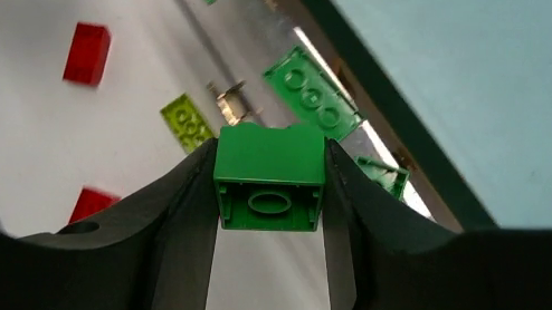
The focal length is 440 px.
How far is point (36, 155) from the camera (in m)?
0.447
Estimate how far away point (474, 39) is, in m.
0.209
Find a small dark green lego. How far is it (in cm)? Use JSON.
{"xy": [267, 168], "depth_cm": 12.8}
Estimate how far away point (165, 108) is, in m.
0.434
